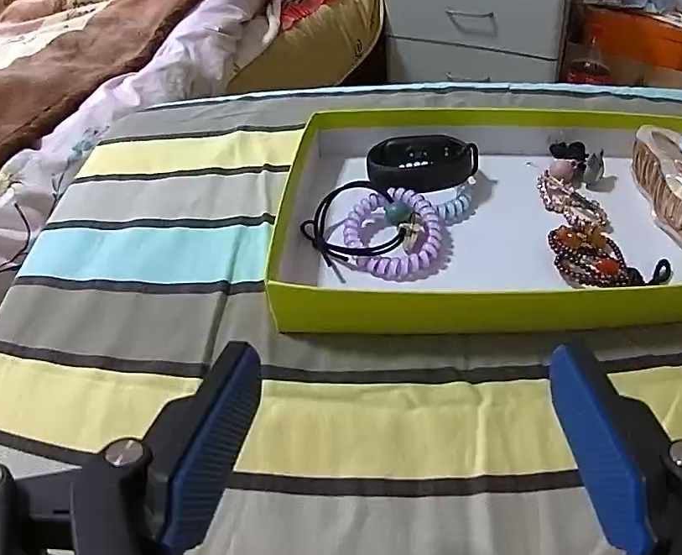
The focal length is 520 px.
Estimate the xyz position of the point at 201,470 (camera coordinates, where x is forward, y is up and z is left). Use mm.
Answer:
(84, -34, 25)

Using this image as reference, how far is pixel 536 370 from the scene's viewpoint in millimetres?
213

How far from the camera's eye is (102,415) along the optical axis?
8.52 inches

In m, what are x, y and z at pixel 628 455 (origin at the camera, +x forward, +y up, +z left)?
(0.073, -0.031, -0.047)

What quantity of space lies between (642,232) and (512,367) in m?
0.12

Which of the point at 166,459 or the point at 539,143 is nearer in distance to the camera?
the point at 166,459

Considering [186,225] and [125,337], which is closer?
[125,337]

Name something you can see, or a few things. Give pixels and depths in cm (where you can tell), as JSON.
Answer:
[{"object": "black wristband", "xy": [422, 159]}, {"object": "beaded bracelet", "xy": [592, 255]}, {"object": "striped cloth", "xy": [411, 442], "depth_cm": 19.9}, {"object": "lime-green tray", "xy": [528, 310], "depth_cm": 21.2}, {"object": "purple coil hair tie", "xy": [395, 234]}]

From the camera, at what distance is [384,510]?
18.0 cm

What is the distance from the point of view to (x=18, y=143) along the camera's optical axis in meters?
0.50

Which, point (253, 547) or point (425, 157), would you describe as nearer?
point (253, 547)

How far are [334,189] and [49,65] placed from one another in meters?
0.64

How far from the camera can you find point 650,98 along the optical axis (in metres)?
0.36

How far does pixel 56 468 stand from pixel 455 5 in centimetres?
102.7

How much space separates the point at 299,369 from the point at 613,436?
0.16m

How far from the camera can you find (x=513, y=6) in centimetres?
87.0

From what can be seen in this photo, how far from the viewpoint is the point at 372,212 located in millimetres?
291

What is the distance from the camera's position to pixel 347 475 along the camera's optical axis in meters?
0.19
